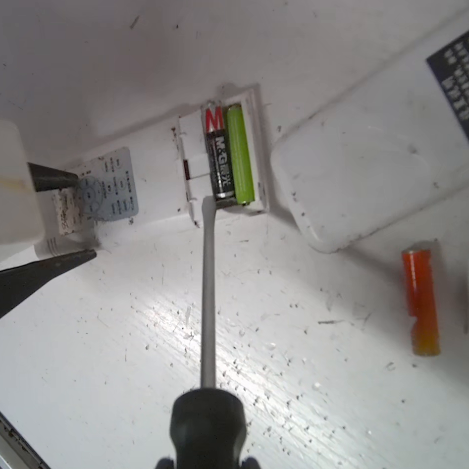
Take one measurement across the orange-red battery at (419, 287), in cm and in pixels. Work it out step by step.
Real span ≈ 4.3 cm
Opposite edges: (415, 244), (426, 355)
Span in pixels = √((426 - 415)² + (355 - 244)²) = 112 px
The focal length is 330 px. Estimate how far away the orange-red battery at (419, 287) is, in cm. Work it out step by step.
Depth = focal length × real span / span in pixels = 330 × 4.3 / 112 = 12.7 cm
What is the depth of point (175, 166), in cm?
16.8
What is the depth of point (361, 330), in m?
0.16
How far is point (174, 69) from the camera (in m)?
0.18
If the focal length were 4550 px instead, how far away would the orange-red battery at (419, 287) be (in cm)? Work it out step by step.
Depth = focal length × real span / span in pixels = 4550 × 4.3 / 112 = 174.7 cm
